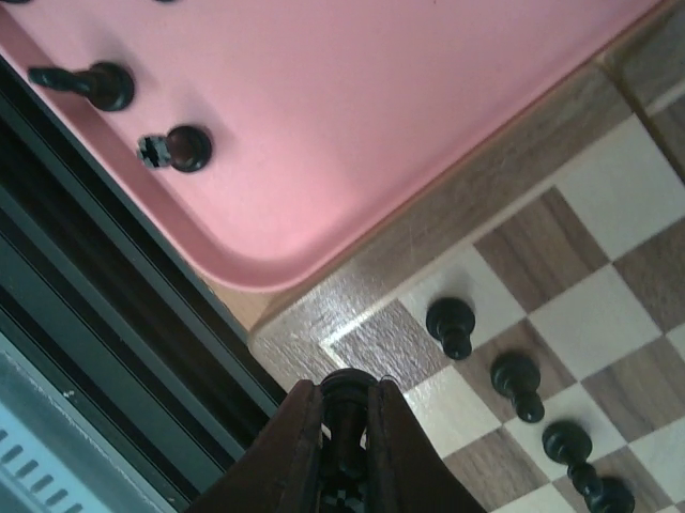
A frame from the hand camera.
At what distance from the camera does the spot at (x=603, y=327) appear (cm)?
Estimated at 13.4 cm.
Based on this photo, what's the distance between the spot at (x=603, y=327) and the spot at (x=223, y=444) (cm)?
The distance is about 17.0 cm.
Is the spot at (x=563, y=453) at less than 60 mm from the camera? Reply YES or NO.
NO.
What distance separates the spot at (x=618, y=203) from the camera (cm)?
About 12.3 cm from the camera.
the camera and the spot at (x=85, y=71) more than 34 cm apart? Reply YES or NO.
NO.
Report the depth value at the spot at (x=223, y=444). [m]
I'd estimate 0.200 m.
